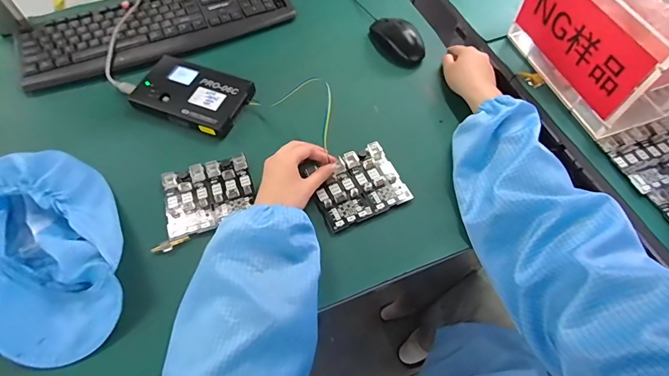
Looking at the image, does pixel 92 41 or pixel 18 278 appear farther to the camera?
pixel 92 41

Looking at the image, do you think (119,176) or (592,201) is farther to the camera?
(119,176)

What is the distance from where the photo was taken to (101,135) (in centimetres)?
53.7

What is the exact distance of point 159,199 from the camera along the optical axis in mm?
483

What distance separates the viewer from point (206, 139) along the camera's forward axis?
52.8cm

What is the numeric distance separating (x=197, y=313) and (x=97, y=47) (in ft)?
1.544

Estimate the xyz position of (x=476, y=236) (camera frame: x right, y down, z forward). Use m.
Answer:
(0.169, 0.058, 0.445)

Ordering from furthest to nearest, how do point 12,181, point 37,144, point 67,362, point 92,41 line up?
point 92,41
point 37,144
point 12,181
point 67,362

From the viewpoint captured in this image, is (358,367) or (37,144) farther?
(358,367)

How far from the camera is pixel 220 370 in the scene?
1.114ft

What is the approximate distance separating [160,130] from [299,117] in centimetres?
20.0

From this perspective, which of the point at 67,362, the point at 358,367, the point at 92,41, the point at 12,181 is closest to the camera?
the point at 67,362

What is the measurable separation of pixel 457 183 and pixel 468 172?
0.021 metres

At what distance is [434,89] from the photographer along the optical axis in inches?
23.07

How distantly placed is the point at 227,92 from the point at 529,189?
42.3cm

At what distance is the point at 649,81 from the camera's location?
0.463 metres

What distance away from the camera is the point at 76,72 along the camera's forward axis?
58.3 cm

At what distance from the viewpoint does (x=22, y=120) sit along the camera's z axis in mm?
548

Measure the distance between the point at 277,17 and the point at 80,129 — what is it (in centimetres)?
35.7

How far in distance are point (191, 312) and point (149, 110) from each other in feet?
1.041

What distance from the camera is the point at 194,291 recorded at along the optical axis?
1.279ft

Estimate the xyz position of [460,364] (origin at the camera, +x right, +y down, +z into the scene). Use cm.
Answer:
(21.1, 29.6, 63.0)

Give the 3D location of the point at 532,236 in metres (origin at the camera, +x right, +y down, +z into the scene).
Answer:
(0.216, 0.053, 0.409)
